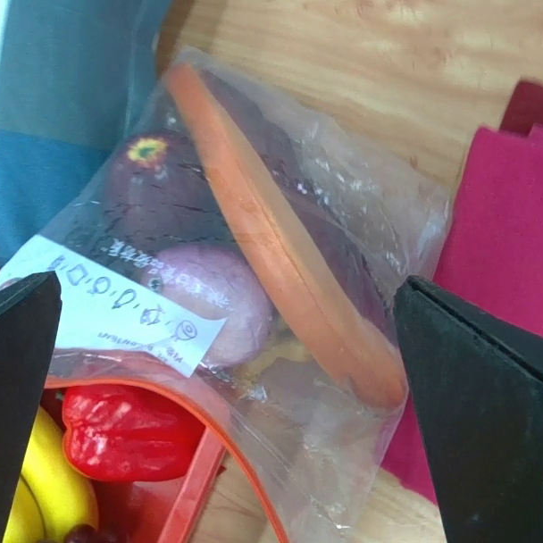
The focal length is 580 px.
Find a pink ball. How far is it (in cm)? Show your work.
Pixel: (214, 287)
Endpoints: (173, 248), (258, 348)
Size in pixels = √((258 - 173)² + (348 - 248)²) = 131 px
Real size ≈ 6.9 cm
Distance from the camera = focal length × real size / size in pixels = 580 × 6.9 / 131 = 30.5 cm
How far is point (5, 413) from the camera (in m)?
0.113
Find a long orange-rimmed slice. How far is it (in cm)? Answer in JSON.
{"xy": [272, 242], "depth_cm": 29.7}
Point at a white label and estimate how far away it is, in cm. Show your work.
Pixel: (104, 308)
Endpoints: (87, 349), (121, 275)
Size in pixels = √((121 - 87)² + (349 - 275)²) = 81 px
Real size ≈ 4.1 cm
Distance from the camera = focal length × real size / size in pixels = 580 × 4.1 / 81 = 29.4 cm
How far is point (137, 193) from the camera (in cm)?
32.9
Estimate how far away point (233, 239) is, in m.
0.311
